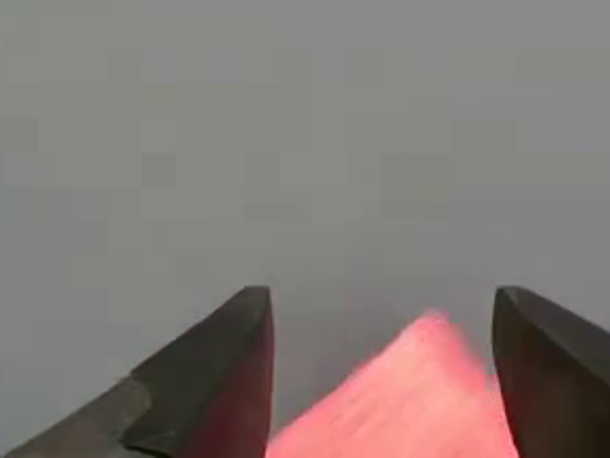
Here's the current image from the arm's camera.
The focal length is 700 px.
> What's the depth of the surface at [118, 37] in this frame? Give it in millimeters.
206 millimeters
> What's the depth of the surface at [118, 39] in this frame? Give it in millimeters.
206 millimeters
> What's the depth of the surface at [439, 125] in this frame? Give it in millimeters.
196 millimeters
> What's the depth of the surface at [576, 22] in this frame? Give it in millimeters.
195 millimeters
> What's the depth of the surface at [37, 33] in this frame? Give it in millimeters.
208 millimeters
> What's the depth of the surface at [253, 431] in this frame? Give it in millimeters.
89 millimeters
